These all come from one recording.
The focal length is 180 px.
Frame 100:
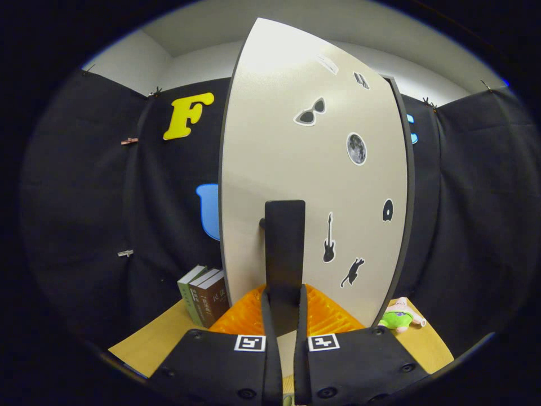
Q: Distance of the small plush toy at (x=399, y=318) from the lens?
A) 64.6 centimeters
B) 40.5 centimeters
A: B)
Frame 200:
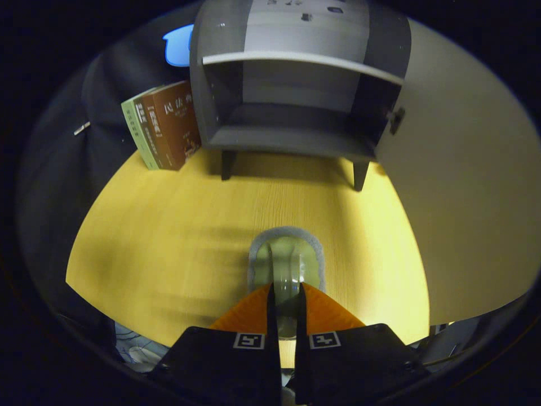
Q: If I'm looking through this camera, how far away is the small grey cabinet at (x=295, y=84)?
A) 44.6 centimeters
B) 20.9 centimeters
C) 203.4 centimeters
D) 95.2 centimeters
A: A)
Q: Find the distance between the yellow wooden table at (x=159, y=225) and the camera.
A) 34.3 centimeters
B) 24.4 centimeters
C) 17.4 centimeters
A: A)
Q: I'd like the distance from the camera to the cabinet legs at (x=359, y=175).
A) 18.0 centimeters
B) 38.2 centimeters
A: B)
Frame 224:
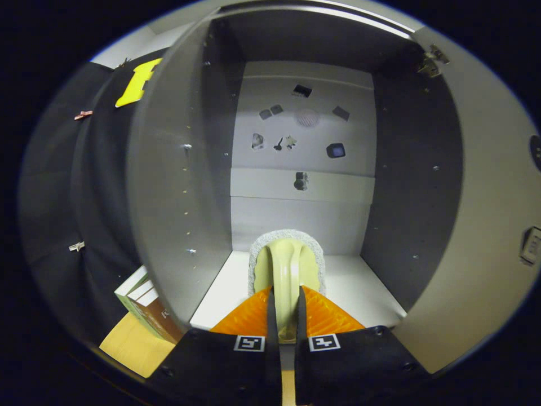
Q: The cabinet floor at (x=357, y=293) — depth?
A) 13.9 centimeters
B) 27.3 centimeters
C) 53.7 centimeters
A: B)
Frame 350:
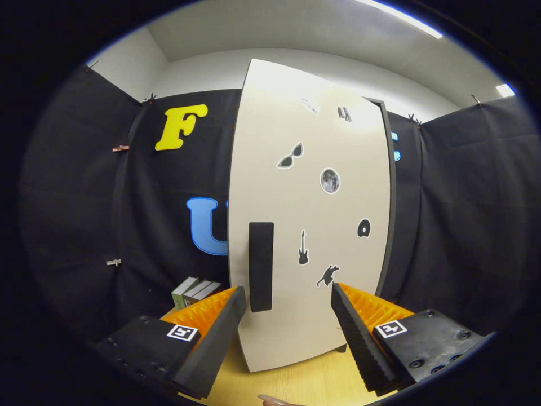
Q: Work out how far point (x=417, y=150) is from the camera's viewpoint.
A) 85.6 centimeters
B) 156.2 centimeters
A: A)
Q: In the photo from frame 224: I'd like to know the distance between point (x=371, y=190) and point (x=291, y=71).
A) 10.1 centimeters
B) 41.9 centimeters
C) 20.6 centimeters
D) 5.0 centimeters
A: B)
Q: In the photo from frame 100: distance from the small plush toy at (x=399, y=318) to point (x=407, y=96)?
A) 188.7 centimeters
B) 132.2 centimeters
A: B)
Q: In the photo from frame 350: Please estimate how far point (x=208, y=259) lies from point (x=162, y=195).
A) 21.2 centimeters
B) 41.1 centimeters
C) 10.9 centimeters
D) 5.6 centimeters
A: B)
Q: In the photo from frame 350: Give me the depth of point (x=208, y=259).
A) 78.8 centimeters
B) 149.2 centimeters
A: A)
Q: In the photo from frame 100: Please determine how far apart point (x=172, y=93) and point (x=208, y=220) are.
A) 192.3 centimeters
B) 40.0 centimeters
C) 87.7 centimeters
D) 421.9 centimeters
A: C)
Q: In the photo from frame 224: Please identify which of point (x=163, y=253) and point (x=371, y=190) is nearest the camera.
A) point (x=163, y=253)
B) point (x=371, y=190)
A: A)
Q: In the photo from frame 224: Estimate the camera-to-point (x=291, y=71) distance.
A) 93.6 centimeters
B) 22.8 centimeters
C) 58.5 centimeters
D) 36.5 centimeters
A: D)
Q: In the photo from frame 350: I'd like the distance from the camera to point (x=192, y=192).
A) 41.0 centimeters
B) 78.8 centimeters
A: B)
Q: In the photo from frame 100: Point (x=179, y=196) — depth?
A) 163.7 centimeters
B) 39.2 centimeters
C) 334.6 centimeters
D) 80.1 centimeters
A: D)
